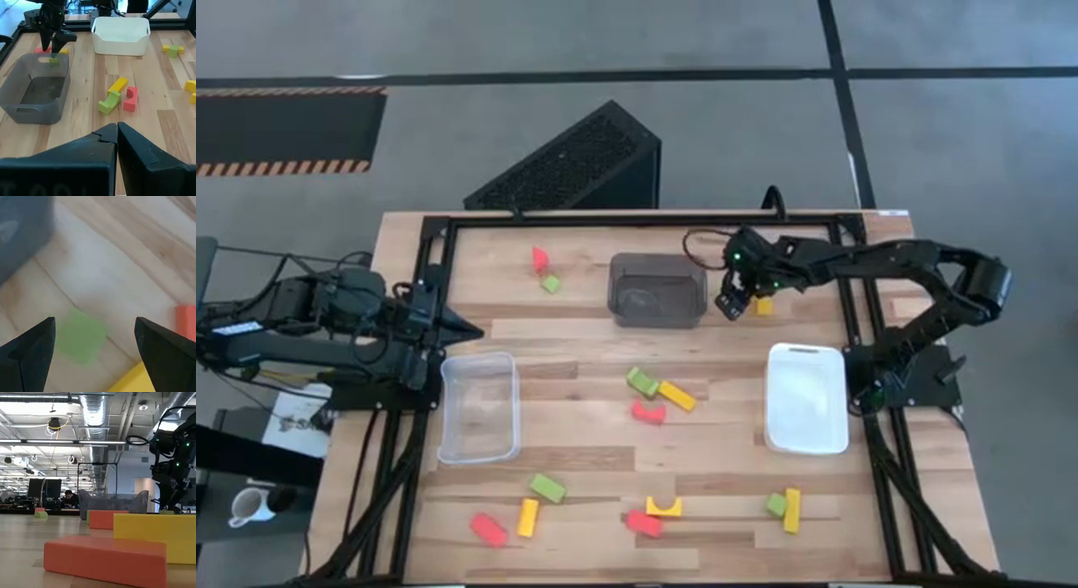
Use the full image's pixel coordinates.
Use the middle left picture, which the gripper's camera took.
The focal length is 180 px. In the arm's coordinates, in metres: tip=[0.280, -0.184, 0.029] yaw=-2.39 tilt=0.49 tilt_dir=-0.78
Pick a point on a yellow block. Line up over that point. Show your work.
Yellow block: pixel (138, 379)
Spot straight below the gripper: (93, 323)
Offset right in the picture ≈ 0.033 m
Offset up in the picture ≈ -0.041 m
Picture right, in the arm's axes = (cos(yaw), sin(yaw)) = (cos(-2.39), sin(-2.39)) = (-0.731, -0.683)
Picture up, in the arm's axes = (-sin(yaw), cos(yaw)) = (0.683, -0.731)
Move = offset right * picture right + offset up * picture up = 0.033 * (-0.731, -0.683) + (-0.041) * (0.683, -0.731) = (-0.052, 0.007) m
Target = tip + move = (0.280, -0.184) + (-0.052, 0.007) = (0.228, -0.177) m
Length of the move = sqrt((-0.052)^2 + 0.007^2) = 0.052 m
Already lined up (within 0.02 m)? 0.052 >= 0.02, so no
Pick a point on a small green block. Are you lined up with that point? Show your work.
Small green block: pixel (80, 336)
Spot straight below the gripper: (93, 323)
Offset right in the picture ≈ -0.010 m
Offset up in the picture ≈ -0.011 m
Picture right, in the arm's axes = (cos(yaw), sin(yaw)) = (cos(-2.39), sin(-2.39)) = (-0.731, -0.683)
Picture up, in the arm's axes = (-sin(yaw), cos(yaw)) = (0.683, -0.731)
Move = offset right * picture right + offset up * picture up = -0.010 * (-0.731, -0.683) + (-0.011) * (0.683, -0.731) = (0.000, 0.015) m
Target = tip + move = (0.280, -0.184) + (0.000, 0.015) = (0.280, -0.169) m
Length of the move = sqrt(0.000^2 + 0.015^2) = 0.015 m
Lined up (within 0.02 m)? 0.015 < 0.02, so yes
